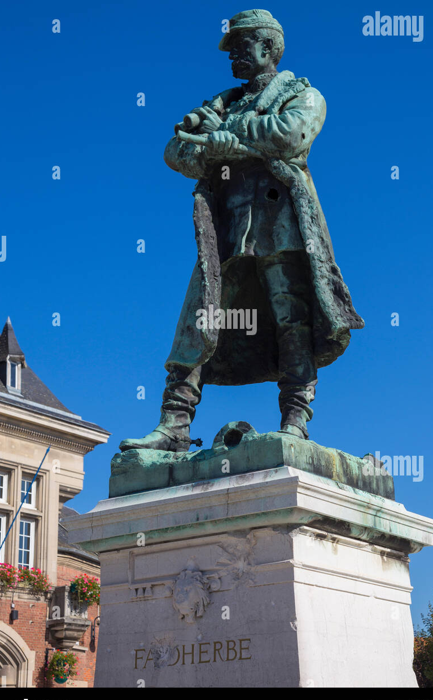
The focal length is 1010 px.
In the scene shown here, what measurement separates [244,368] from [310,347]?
1.83ft

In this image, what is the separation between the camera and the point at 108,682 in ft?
17.6

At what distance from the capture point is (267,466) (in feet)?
17.0

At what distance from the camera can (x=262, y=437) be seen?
5269 mm

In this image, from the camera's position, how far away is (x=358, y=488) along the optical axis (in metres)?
5.64

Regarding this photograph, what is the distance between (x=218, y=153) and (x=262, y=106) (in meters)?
0.43

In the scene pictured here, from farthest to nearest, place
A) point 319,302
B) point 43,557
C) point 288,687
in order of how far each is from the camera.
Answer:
point 43,557 > point 319,302 > point 288,687

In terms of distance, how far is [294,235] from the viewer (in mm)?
5993

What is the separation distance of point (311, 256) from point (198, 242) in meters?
0.67

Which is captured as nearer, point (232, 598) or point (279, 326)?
point (232, 598)

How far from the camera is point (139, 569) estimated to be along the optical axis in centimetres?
547

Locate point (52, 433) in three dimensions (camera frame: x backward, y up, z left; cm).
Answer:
(-2990, -247, 486)

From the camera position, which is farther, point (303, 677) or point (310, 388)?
point (310, 388)

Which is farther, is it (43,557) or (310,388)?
(43,557)

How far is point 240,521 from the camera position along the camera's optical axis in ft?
16.7

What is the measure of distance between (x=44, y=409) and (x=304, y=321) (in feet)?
81.0

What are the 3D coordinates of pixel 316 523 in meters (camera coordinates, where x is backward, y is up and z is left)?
(-5.11, -0.88, -0.51)

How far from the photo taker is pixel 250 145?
19.6ft

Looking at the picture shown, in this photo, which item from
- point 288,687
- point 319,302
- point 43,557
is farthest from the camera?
point 43,557

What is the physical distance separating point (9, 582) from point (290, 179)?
23.1 metres

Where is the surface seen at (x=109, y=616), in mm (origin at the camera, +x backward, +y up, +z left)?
(-5492, -1449, 580)

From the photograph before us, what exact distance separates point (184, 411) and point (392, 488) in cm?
131

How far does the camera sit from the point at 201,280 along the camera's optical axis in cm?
591
